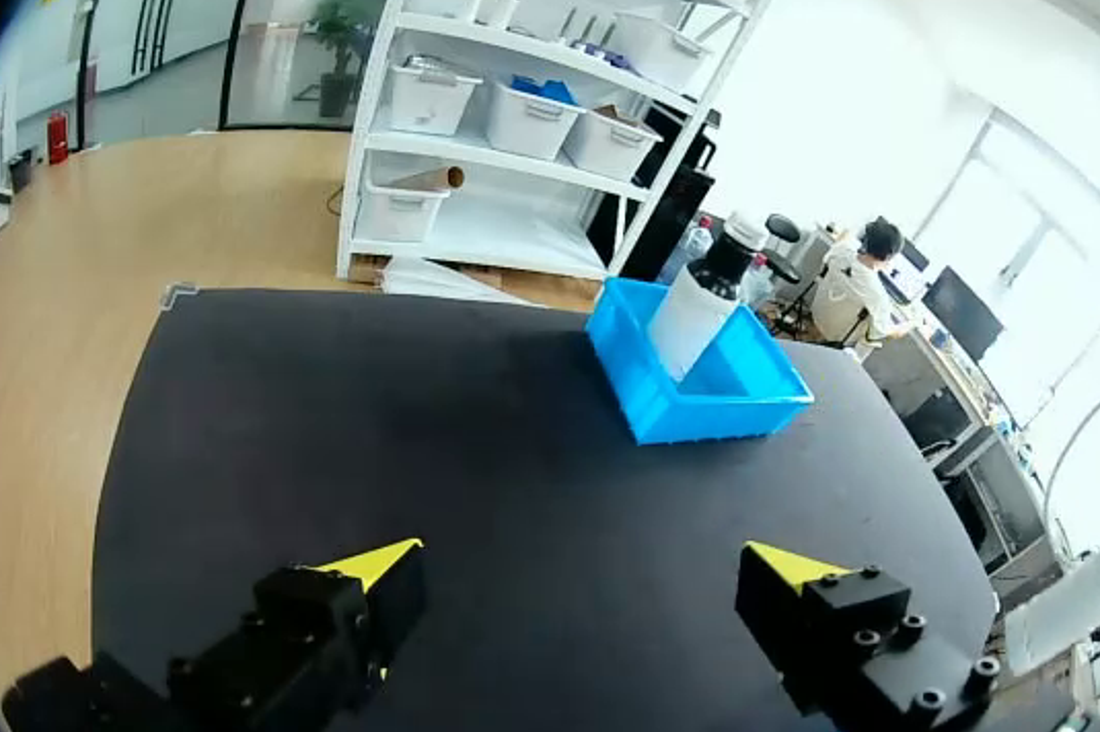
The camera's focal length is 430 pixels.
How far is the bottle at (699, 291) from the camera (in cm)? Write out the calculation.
True span ≈ 6.0 cm
Opposite edges: (678, 277), (731, 312)
Apparent span = √((731 − 678)² + (312 − 277)²) = 64 px
Depth = focal length × true span ÷ apparent span = 430 × 6.0 ÷ 64 = 40.3 cm
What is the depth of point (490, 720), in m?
0.197
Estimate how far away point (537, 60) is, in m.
1.340
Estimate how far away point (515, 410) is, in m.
0.371
